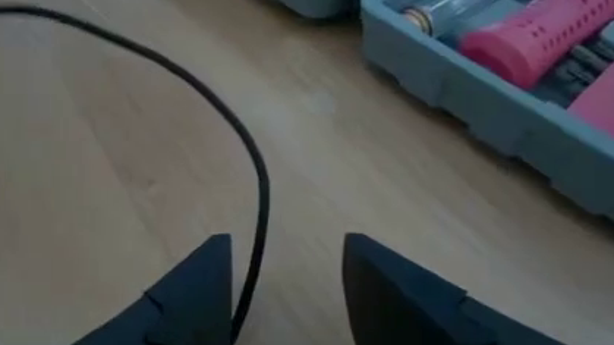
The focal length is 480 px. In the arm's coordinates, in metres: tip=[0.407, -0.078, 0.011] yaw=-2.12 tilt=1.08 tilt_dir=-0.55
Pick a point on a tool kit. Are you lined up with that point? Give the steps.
Tool kit: at (529, 6)
Where the gripper would land if lowered vertically: (283, 282)
Error right in the image ≈ 0.088 m
Error up in the image ≈ 0.090 m
Image right, in the arm's axes = (cos(yaw), sin(yaw)) = (cos(-2.12), sin(-2.12)) = (-0.522, -0.853)
Image up, in the arm's axes = (-sin(yaw), cos(yaw)) = (0.853, -0.522)
Move = error right × image right + error up × image up = 0.088 × (-0.522, -0.853) + 0.090 × (0.853, -0.522) = (0.031, -0.122) m
Target = tip + move = (0.407, -0.078) + (0.031, -0.122) = (0.438, -0.200) m
Length of the move = √(0.031² + (-0.122)²) = 0.126 m
Lined up (within 0.02 m)? 0.126 ≥ 0.02, so no
